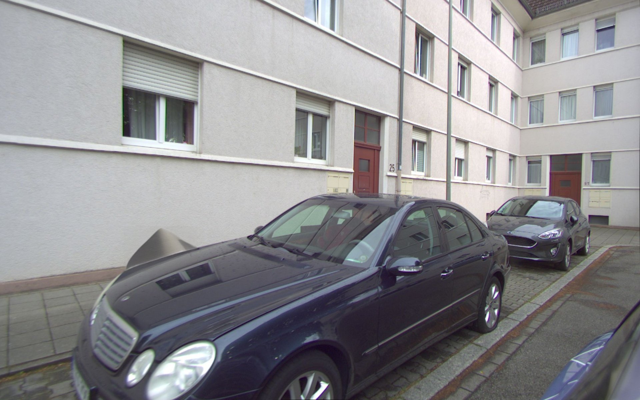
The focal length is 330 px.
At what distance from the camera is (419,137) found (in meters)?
10.7

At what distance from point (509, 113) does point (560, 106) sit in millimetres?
2713

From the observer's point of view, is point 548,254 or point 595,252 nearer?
point 548,254

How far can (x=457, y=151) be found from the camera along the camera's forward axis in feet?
41.3

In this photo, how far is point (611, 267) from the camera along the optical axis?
276 inches

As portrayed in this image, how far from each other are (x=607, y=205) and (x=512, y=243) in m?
12.2

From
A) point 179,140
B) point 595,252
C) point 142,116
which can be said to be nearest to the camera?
point 142,116

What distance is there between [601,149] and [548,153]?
202 centimetres

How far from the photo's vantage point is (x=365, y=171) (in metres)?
8.84

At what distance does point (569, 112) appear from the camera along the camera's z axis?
16.2 m

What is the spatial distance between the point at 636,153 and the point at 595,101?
278cm

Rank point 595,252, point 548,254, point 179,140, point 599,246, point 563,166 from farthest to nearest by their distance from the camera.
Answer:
point 563,166
point 599,246
point 595,252
point 548,254
point 179,140

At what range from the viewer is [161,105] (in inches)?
209

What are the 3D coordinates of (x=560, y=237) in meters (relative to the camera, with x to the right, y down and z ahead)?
(4.78, 0.78, 6.46)

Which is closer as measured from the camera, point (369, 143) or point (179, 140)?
point (179, 140)

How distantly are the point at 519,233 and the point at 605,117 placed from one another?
1290 cm

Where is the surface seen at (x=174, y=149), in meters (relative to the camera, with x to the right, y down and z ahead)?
(-2.33, -0.74, 5.46)

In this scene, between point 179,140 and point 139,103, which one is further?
point 179,140

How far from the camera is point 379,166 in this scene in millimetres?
9224

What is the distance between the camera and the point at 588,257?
7.92 meters

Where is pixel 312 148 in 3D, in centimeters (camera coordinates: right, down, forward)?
(-9, -110, 793)

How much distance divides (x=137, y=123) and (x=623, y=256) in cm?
1121

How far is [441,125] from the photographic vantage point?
11.3m
